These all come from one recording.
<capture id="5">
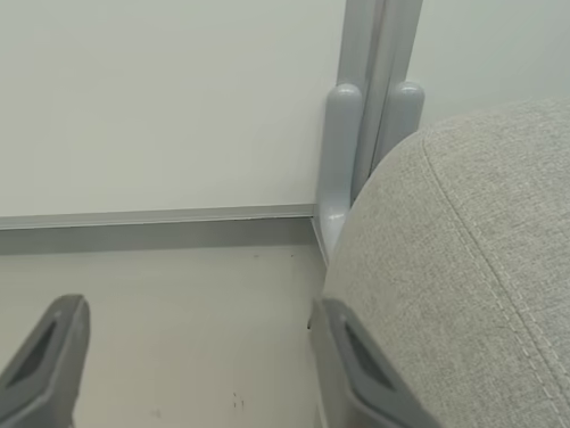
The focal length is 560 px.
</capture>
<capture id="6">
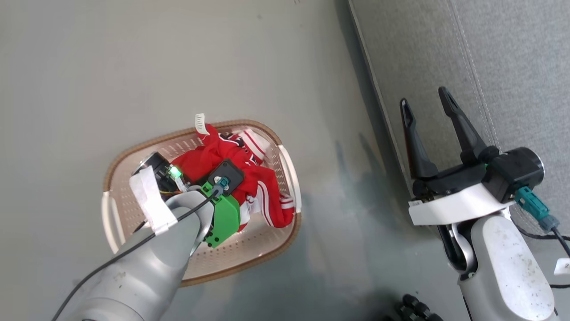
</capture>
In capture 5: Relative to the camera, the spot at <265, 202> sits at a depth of 684 mm.
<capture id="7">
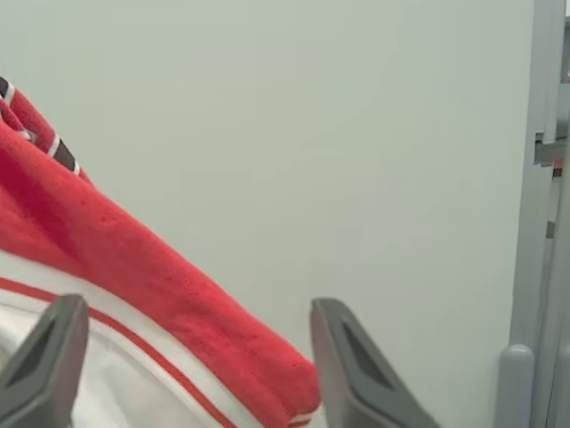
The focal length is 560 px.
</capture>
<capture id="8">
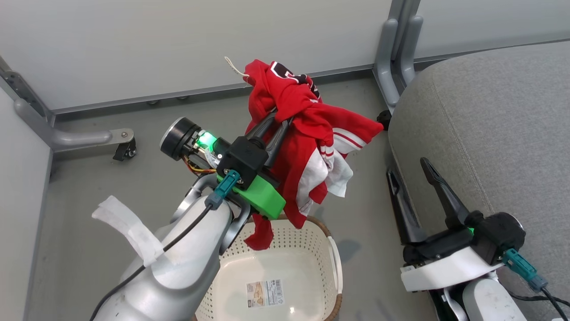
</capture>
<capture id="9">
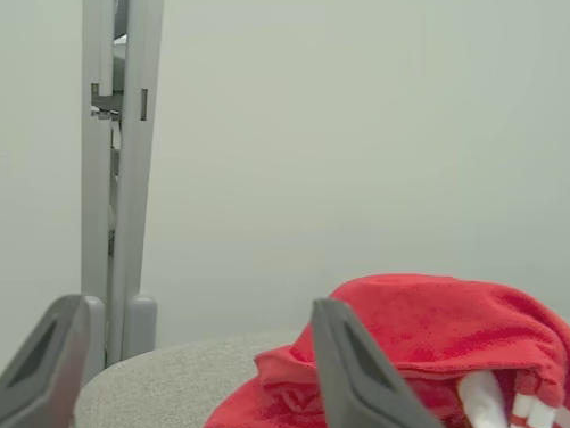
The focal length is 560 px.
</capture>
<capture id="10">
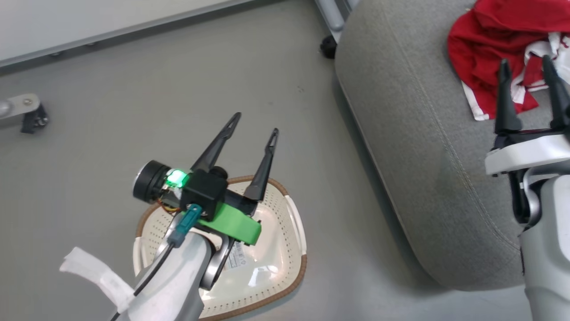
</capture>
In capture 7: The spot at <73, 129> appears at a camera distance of 660 mm.
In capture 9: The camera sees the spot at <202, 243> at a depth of 668 mm.
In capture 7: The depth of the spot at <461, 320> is 698 mm.
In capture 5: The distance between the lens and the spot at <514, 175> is 291 mm.
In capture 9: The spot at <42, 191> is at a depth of 571 mm.
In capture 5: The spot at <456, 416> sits 224 mm from the camera.
